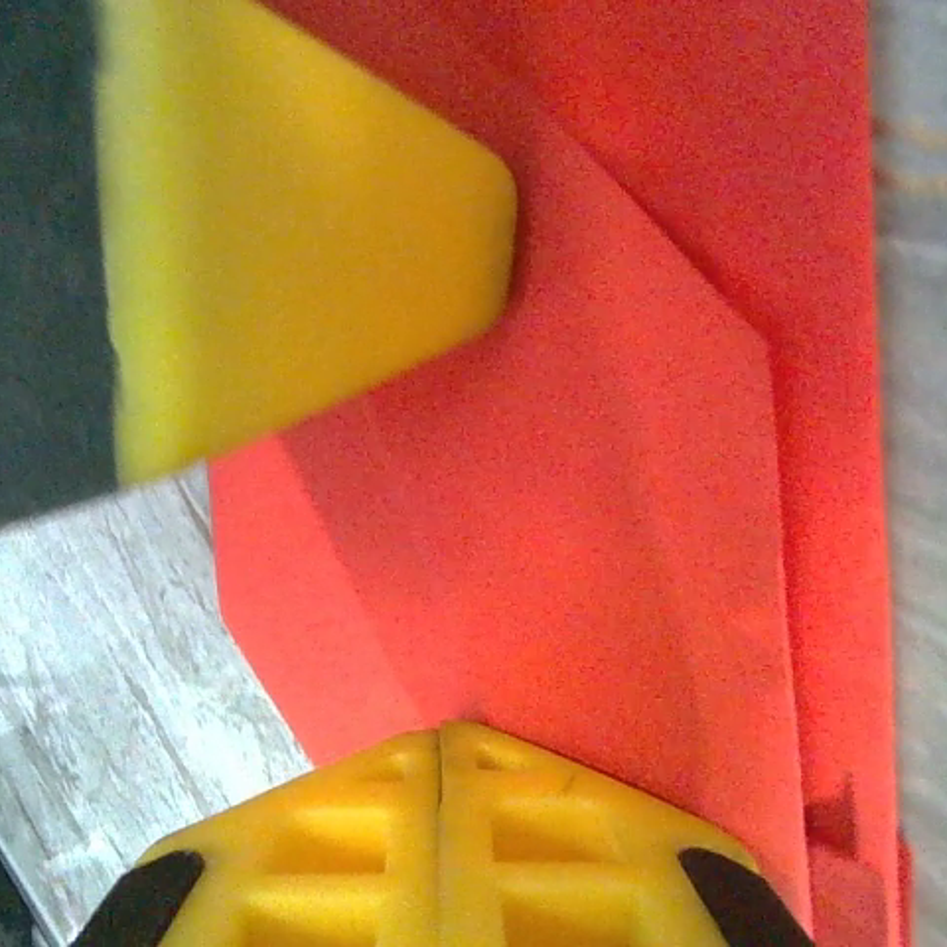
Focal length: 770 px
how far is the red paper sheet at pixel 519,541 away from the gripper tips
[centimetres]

around 3.2 cm

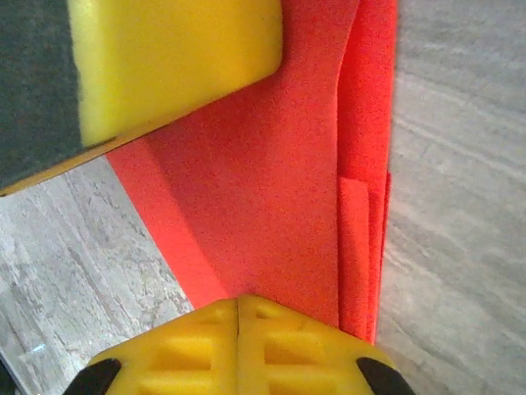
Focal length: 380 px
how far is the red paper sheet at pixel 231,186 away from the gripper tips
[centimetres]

around 3.2 cm

